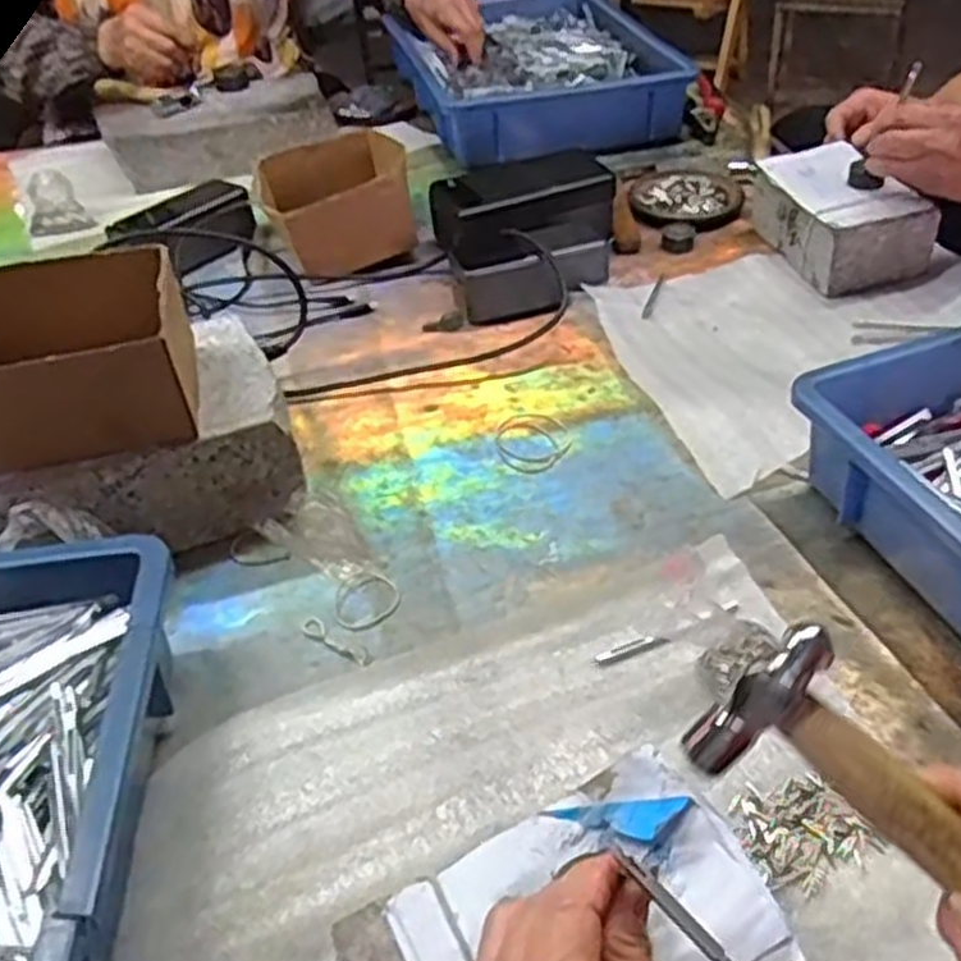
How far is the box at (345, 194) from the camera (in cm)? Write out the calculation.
Opposite edges: (261, 209), (407, 165)
True size ≈ 14.5 cm
Size in the image = √((407 − 261)² + (209 − 165)²) = 152 px
Focal length ≈ 950 px
Distance = focal length × true size ÷ size in the image = 950 × 14.5 ÷ 152 = 90.6 cm
